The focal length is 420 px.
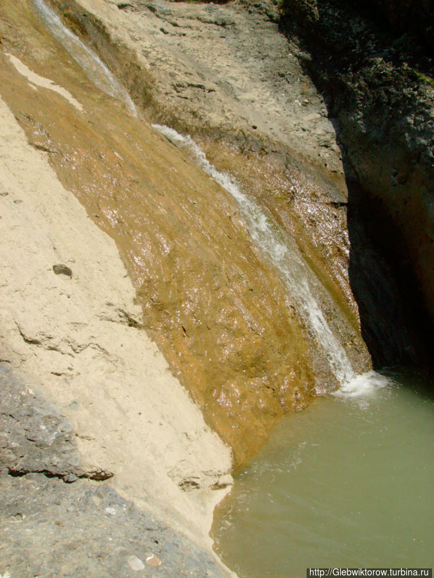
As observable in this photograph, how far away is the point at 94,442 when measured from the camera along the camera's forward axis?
2889mm

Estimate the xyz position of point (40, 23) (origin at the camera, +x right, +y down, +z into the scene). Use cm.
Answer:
(-289, -434, 685)

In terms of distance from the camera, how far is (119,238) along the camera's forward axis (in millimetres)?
4227

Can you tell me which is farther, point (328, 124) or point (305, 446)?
point (328, 124)

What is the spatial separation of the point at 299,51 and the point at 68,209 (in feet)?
23.9

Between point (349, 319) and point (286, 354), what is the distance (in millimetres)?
1566

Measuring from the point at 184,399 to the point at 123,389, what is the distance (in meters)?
0.61

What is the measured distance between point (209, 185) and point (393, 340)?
346cm

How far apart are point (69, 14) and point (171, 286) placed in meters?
6.30

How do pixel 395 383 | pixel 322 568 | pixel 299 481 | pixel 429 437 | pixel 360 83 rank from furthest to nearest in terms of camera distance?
pixel 360 83 → pixel 395 383 → pixel 429 437 → pixel 299 481 → pixel 322 568

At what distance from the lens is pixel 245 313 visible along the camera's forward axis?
15.2 ft

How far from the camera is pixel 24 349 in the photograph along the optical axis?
9.77 feet

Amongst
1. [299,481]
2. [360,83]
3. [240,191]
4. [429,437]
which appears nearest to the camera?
[299,481]

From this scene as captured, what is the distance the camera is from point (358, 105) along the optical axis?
24.5ft

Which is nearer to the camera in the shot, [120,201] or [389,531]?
[389,531]

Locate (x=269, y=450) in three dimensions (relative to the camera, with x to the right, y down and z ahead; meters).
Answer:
(0.49, 1.49, 3.87)

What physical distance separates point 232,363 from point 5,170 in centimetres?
286

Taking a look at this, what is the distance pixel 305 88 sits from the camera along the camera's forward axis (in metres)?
8.60

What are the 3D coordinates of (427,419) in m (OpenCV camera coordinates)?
(2.31, 1.44, 4.61)

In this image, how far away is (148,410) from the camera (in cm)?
334

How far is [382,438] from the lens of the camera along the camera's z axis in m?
4.15

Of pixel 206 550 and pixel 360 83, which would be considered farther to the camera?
pixel 360 83

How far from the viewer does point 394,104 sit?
671cm
